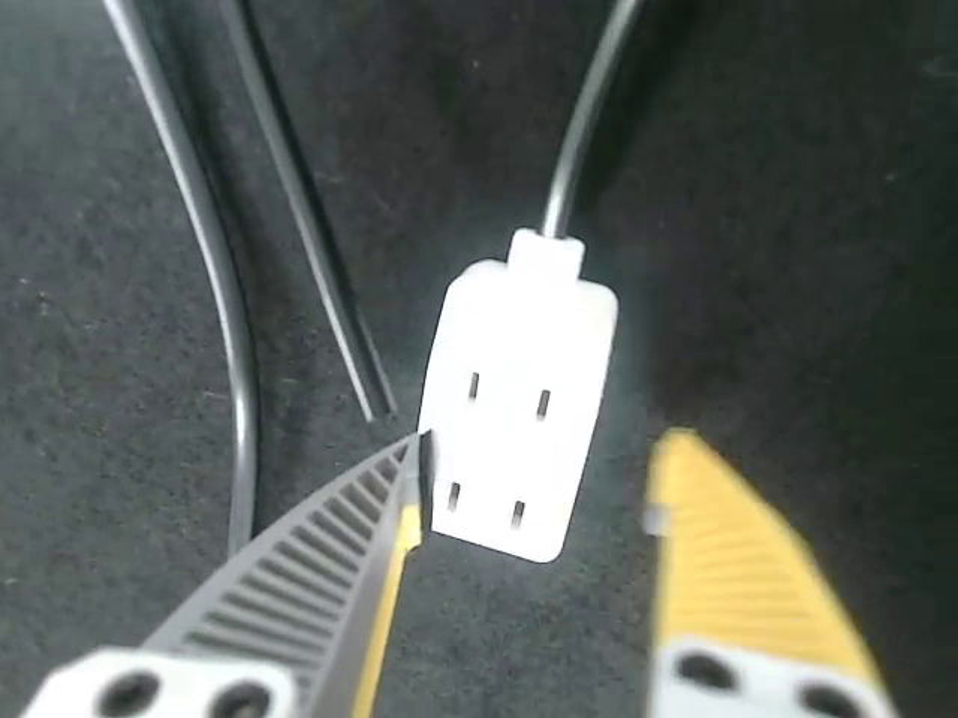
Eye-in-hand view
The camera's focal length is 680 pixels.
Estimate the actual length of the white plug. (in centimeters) It's about 5.2 centimetres long.
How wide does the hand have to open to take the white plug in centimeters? Somewhere near 2.9 centimetres.
